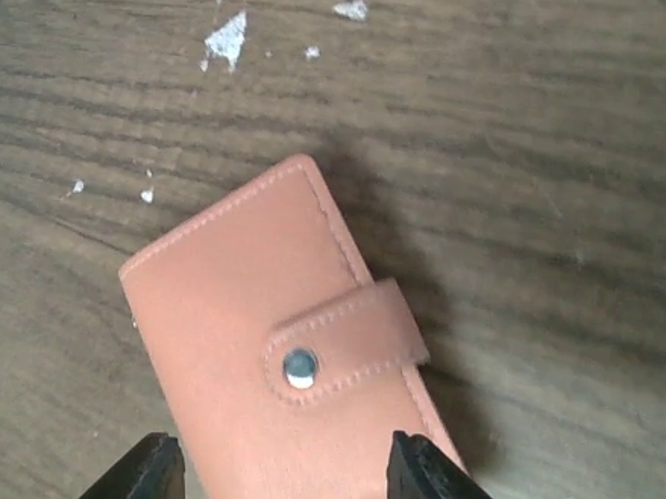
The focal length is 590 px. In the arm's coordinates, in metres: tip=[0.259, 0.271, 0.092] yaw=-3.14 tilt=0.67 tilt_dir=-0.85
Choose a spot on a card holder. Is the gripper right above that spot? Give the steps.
Card holder: at (284, 354)
Spot straight below the gripper: (394, 406)
Error right in the image ≈ -0.028 m
Error up in the image ≈ 0.011 m
Image right, in the arm's axes = (cos(yaw), sin(yaw)) = (cos(-3.14), sin(-3.14)) = (-1.000, -0.002)
Image up, in the arm's axes = (-sin(yaw), cos(yaw)) = (0.002, -1.000)
Move = error right × image right + error up × image up = -0.028 × (-1.000, -0.002) + 0.011 × (0.002, -1.000) = (0.028, -0.011) m
Goal = tip + move = (0.259, 0.271) + (0.028, -0.011) = (0.287, 0.260) m
Distance to move = √(0.028² + (-0.011)²) = 0.030 m
Lined up (within 0.02 m)? 0.030 ≥ 0.02, so no
